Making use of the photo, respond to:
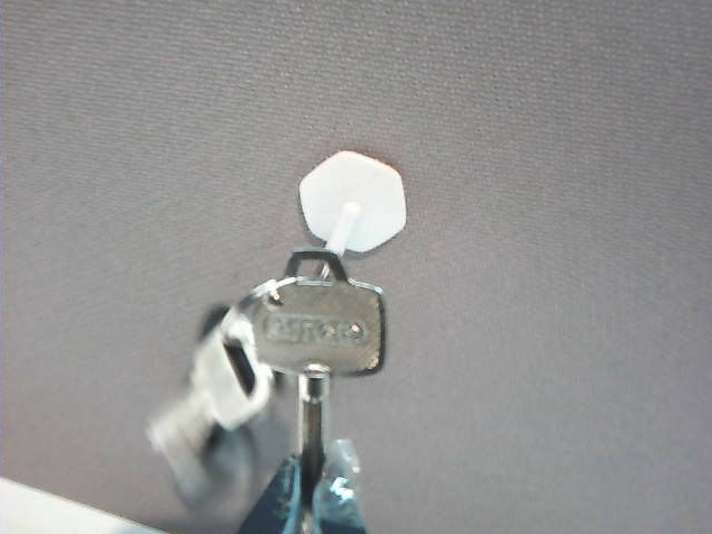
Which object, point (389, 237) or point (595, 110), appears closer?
point (595, 110)

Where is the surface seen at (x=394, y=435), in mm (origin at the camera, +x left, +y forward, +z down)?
(-15, 204, 68)

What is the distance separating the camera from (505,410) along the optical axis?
189 millimetres

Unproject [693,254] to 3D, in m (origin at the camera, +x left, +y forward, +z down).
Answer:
(-0.096, 0.144, -0.004)

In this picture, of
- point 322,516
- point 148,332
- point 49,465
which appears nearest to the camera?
point 322,516

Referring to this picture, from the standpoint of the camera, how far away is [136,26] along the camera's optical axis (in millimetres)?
133

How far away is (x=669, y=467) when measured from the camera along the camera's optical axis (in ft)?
0.64

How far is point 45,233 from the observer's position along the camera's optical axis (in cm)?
17.3

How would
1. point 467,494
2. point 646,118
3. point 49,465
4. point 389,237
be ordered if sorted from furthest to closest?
point 49,465 → point 467,494 → point 389,237 → point 646,118

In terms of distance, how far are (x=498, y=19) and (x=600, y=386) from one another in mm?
125

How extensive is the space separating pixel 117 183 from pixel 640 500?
23.0 centimetres

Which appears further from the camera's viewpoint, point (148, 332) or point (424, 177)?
point (148, 332)

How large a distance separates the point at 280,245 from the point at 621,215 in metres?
0.10

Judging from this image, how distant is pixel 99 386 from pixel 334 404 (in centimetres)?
9.8

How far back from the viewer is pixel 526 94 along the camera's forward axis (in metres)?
0.13

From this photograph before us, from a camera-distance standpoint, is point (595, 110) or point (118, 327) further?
point (118, 327)

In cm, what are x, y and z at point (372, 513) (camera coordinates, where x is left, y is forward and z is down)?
(-0.8, 23.8, 11.4)

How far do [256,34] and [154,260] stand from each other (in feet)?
0.27

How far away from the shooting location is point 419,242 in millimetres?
155

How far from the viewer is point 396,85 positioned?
13.0 cm

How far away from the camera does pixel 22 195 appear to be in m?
0.17

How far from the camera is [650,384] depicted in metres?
0.17

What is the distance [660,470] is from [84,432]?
0.24m
